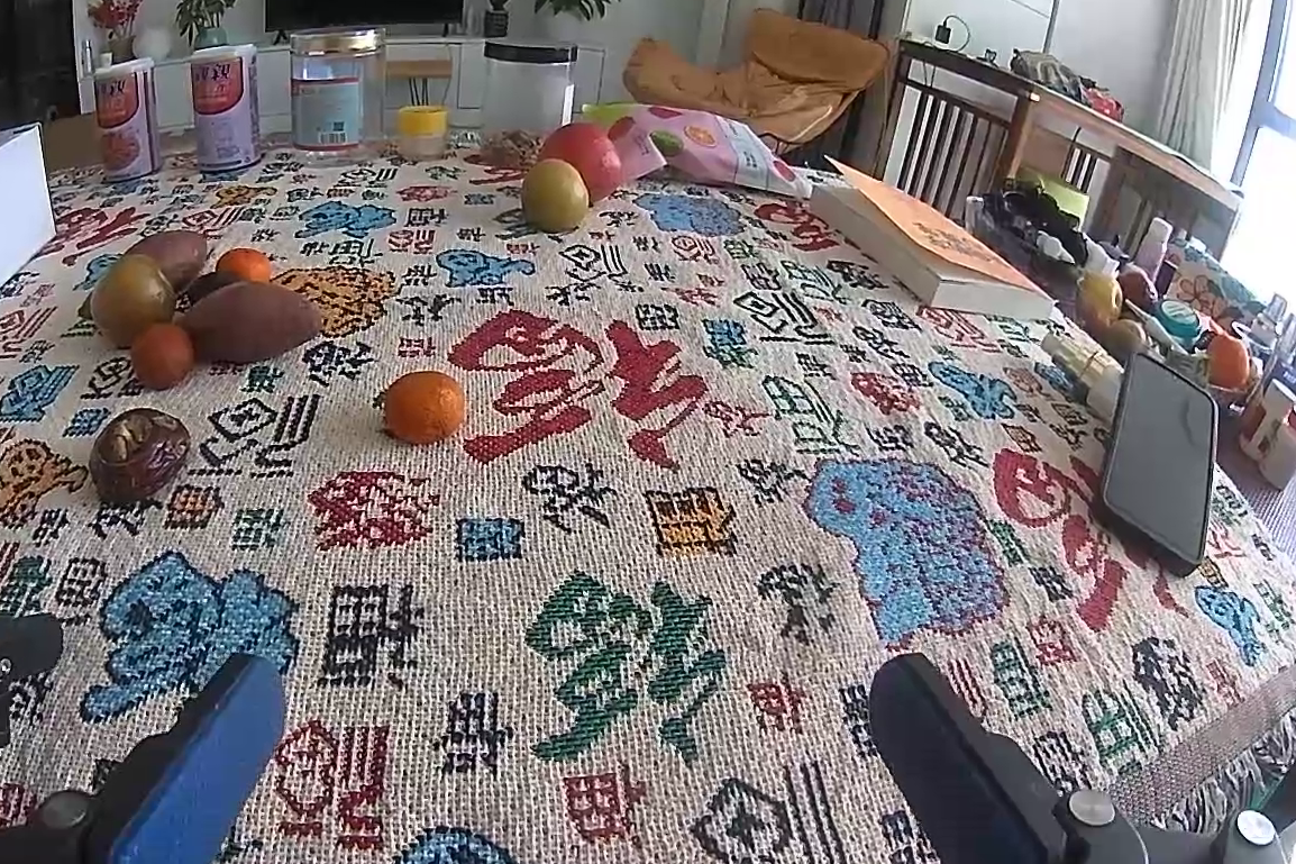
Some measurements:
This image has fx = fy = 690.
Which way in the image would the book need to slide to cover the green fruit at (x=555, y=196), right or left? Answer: left
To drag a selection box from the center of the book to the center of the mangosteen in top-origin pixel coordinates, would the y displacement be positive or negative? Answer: positive
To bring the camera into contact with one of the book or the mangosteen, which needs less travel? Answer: the mangosteen
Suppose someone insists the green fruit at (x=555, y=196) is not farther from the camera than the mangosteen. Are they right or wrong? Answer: wrong
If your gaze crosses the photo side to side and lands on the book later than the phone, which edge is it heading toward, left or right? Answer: left
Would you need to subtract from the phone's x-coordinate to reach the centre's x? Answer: yes
